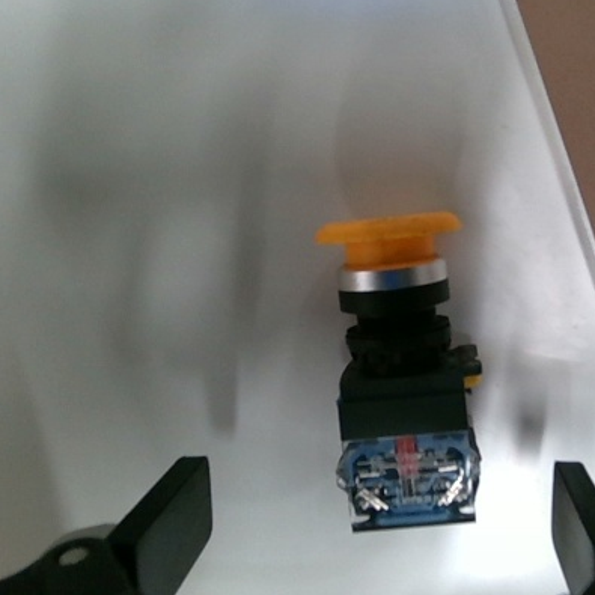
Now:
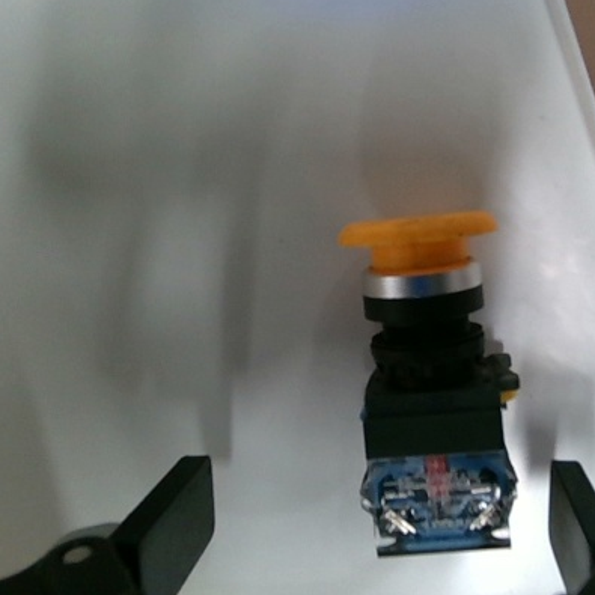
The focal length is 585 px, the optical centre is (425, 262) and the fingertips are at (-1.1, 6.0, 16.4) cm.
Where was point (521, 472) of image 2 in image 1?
[485, 451]
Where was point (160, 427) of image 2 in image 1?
[157, 419]
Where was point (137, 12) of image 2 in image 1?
[142, 27]
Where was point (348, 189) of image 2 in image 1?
[327, 191]
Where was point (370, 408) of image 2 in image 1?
[345, 393]
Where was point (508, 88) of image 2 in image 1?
[474, 98]
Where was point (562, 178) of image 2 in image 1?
[523, 182]
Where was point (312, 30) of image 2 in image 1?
[299, 42]
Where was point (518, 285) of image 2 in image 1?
[483, 280]
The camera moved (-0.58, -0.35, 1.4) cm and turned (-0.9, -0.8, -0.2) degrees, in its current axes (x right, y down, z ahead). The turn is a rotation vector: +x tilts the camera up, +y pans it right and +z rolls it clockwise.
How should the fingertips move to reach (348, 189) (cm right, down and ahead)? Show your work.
Match in image 1: (327, 191)
Lens distortion: small
Corrected for the turn = (327, 191) rotated by (0.9, 0.8, 0.2) degrees = (335, 181)
Parallax in x = 335 − 348 = -13 px
Pixels from centre = 335 − 425 = -90 px
Depth = (focal length × move right − pixels from centre × move ahead) ÷ parallax = (585 × (-0.58) − (-90) × 1.4) ÷ (-13) = (-339.3 − (-126)) ÷ (-13) = -213.3 ÷ (-13) = 16.4 cm
Right of the camera = (x − centre x) × depth ÷ focal length = (348 − 425) × 16.4 ÷ 585 = -2.2 cm
Down from the camera = (y − centre y) × depth ÷ focal length = (189 − 262) × 16.4 ÷ 585 = -2.0 cm
Offset = (right, down, depth) − fingertips = (-2.2, -2.0, 16.4) − (-1.1, 6.0, 16.4) = (-1.1, -8.0, 0.0) cm
Between the fingers? no
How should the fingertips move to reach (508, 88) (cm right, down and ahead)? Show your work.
Match in image 1: (474, 98)
Lens distortion: small
Corrected for the turn = (474, 98) rotated by (0.9, 0.8, 0.2) degrees = (483, 88)
Parallax in x = 483 − 508 = -25 px
Pixels from centre = 483 − 425 = 58 px
Depth = (focal length × move right − pixels from centre × move ahead) ÷ parallax = (585 × (-0.58) − 58 × 1.4) ÷ (-25) = (-339.3 − 81.2) ÷ (-25) = -420.5 ÷ (-25) = 16.8 cm
Right of the camera = (x − centre x) × depth ÷ focal length = (508 − 425) × 16.8 ÷ 585 = 2.4 cm
Down from the camera = (y − centre y) × depth ÷ focal length = (88 − 262) × 16.8 ÷ 585 = -5.0 cm
Offset = (right, down, depth) − fingertips = (2.4, -5.0, 16.8) − (-1.1, 6.0, 16.4) = (3.5, -11.0, 0.4) cm
Between the fingers? no
